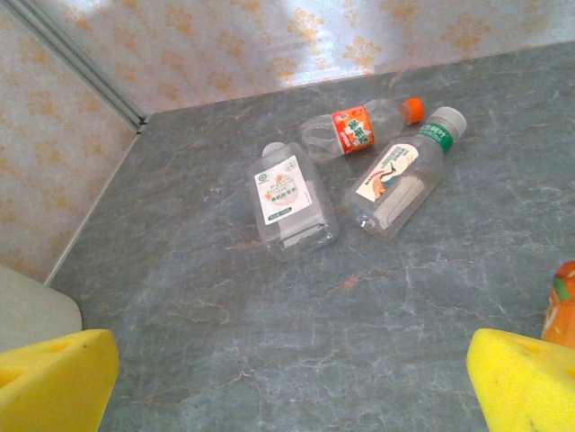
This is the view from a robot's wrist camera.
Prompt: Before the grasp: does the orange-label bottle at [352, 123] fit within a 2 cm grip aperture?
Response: no

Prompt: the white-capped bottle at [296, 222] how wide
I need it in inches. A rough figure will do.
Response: 3 in

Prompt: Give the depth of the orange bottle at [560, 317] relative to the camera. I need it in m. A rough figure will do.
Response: 0.25 m

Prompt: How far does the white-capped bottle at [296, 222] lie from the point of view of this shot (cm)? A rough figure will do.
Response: 39 cm

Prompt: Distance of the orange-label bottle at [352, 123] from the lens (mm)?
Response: 434 mm

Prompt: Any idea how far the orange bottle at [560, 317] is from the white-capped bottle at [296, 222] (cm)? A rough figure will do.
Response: 24 cm

